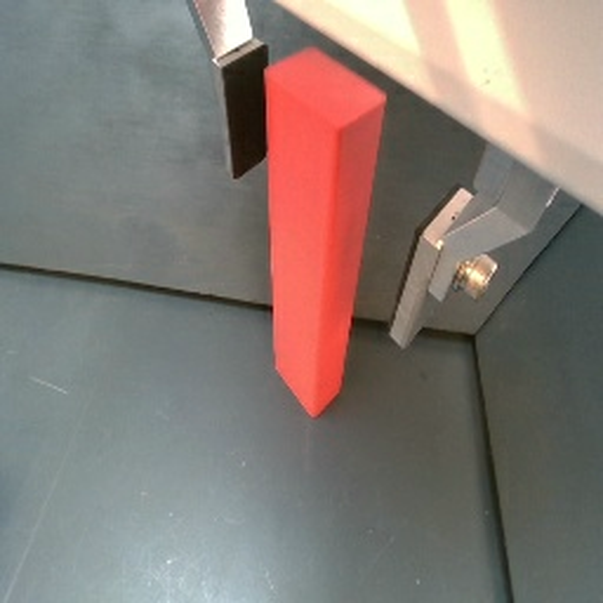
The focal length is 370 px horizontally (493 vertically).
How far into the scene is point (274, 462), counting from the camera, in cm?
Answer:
About 21.9 centimeters from the camera.
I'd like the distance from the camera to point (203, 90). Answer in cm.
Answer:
It's roughly 25.4 centimeters from the lens.
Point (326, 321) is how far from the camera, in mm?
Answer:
I'd estimate 180 millimeters.
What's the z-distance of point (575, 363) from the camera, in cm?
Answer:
Its depth is about 20.1 centimeters.
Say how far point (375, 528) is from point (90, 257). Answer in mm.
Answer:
Around 244 millimeters.
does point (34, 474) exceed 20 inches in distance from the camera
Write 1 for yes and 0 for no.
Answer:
0
